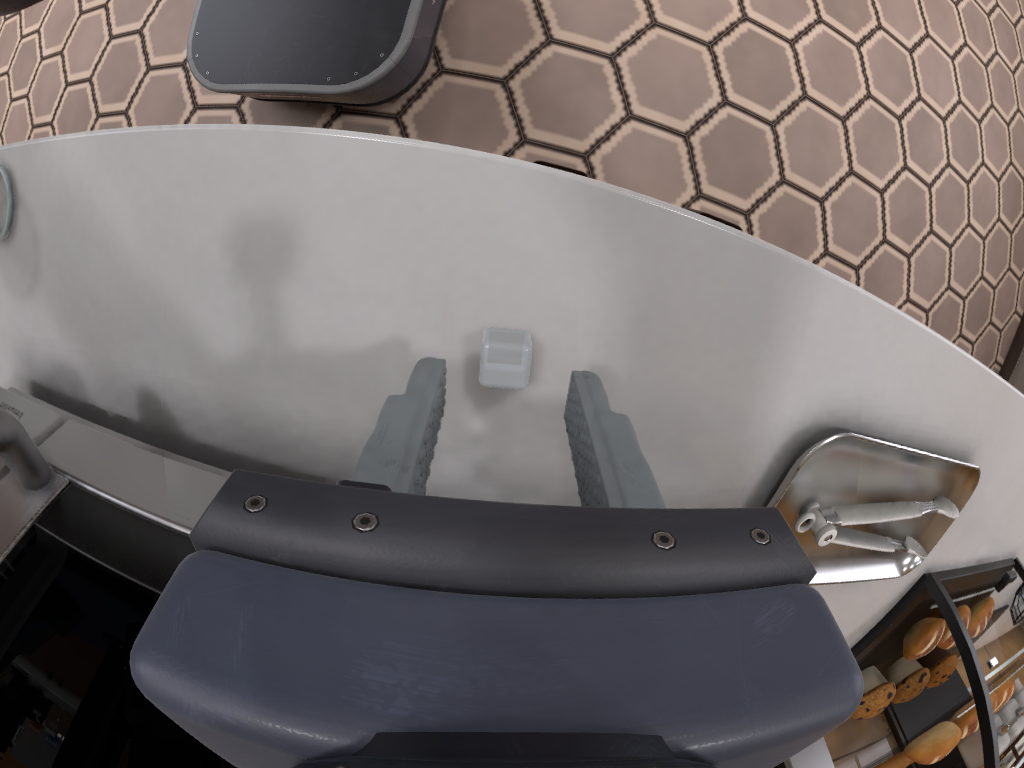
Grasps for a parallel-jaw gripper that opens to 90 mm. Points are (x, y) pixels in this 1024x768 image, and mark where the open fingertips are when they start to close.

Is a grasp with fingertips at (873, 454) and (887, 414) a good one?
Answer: Yes

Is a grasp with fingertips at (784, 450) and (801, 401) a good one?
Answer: No

